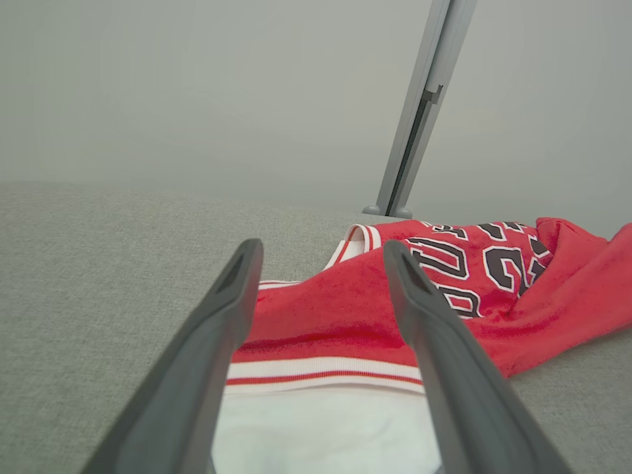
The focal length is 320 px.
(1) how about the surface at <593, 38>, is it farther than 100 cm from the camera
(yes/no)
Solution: no
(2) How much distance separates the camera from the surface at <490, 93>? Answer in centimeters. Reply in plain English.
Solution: Looking through the camera, the surface at <490, 93> is about 59.3 cm away.
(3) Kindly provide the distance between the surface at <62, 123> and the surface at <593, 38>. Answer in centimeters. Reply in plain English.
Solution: Taking depth into account, the surface at <62, 123> and the surface at <593, 38> are 99.5 cm apart.
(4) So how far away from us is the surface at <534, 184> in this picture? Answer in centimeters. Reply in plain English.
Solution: The distance between the camera and the surface at <534, 184> comes out to 69.8 cm.
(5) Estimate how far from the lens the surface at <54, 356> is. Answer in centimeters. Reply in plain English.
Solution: Judging by eye, the surface at <54, 356> is 18.3 cm from the camera.
